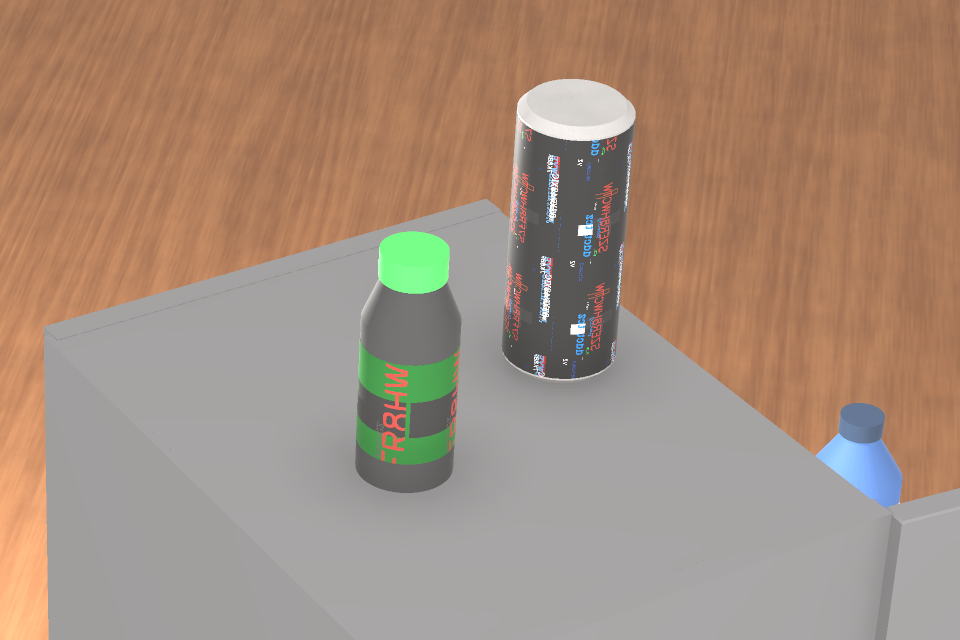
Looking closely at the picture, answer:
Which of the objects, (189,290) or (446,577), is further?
(189,290)

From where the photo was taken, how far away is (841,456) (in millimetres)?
2364

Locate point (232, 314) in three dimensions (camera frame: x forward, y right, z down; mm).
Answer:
(1663, -116, -3)

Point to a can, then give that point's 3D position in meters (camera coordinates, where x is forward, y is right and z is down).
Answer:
(567,229), at (1.579, 0.039, -0.040)

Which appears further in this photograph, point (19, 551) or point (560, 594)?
point (19, 551)

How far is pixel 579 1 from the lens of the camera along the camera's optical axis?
3218 mm

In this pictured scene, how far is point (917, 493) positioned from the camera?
2564mm

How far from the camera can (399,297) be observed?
150.1 centimetres

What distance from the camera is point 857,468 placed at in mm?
2360

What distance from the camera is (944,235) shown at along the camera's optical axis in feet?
9.47

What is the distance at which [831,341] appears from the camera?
107.75 inches

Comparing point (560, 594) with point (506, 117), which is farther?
point (506, 117)

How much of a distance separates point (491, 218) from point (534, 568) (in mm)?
297

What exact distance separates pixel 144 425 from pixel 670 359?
250 mm

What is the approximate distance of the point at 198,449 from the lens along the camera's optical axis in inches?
61.61

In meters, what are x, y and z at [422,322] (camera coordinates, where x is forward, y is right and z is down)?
(1.503, -0.024, 0.001)

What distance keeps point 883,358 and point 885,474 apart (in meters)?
0.36

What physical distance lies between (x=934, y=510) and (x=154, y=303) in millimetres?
381
